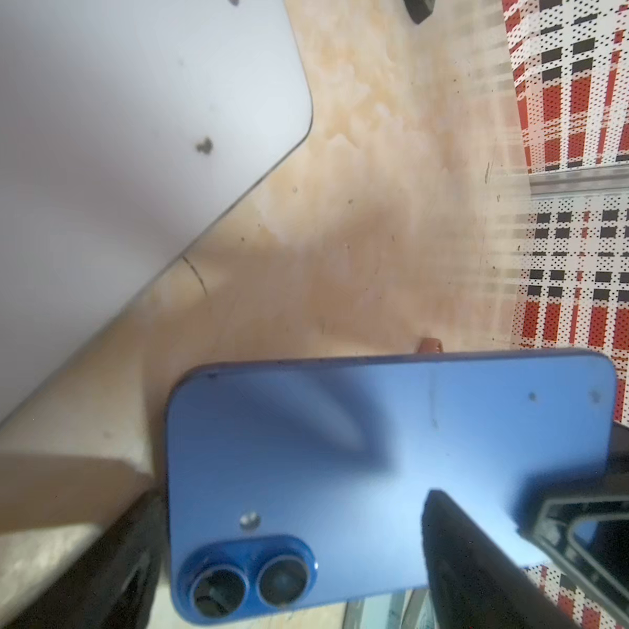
the phone depth from viewpoint	0.097m.
object width the phone	0.075m.
